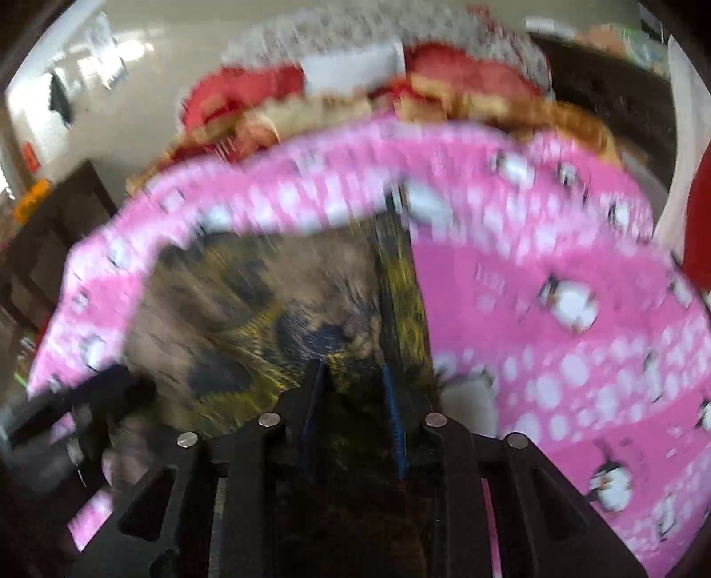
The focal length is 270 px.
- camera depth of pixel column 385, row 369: 4.3 inches
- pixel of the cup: no cup visible
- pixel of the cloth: column 267, row 311
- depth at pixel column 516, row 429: 4.8 inches
